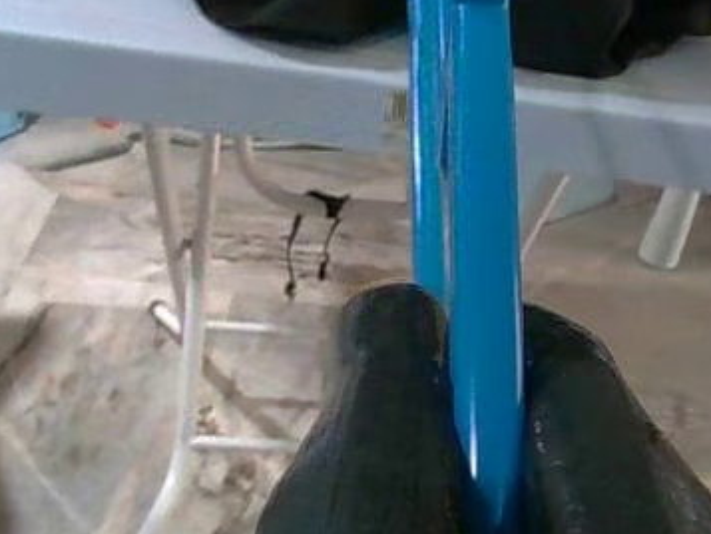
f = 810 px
Can you tell how far the point at (251, 32) is from the camera? 16.7 inches.
Along the viewing direction, how far away is the point at (176, 266)? That's 36.9 inches.
What's the camera's distance to the point at (72, 56)? It's roughly 15.8 inches from the lens.
